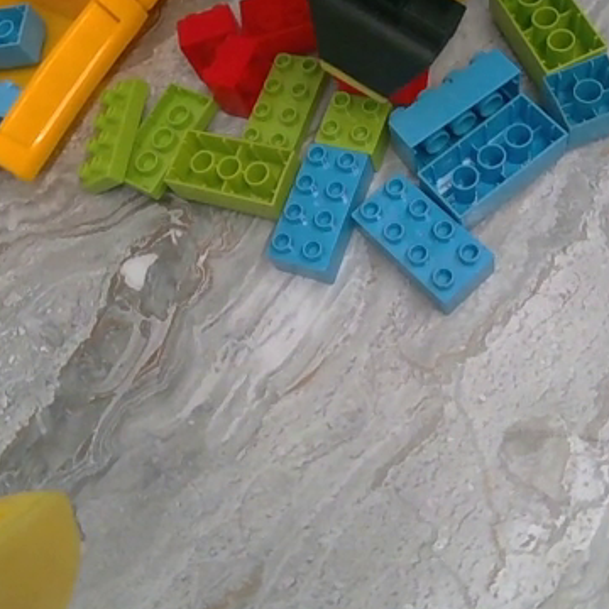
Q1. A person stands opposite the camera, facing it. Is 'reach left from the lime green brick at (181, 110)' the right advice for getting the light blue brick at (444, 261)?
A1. yes

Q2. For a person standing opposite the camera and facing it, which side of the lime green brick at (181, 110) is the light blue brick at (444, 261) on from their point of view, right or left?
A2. left

